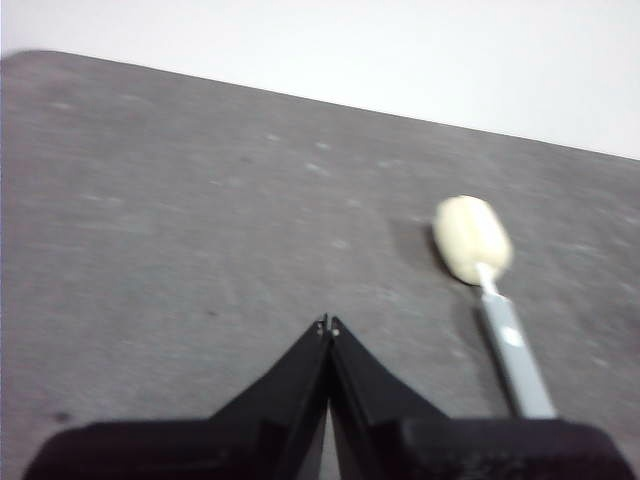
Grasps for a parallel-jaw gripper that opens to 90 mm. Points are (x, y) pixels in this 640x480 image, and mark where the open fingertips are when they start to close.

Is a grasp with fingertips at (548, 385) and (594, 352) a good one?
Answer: No

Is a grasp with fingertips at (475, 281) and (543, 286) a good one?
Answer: No

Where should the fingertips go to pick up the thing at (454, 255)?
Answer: [[449, 291], [518, 296]]

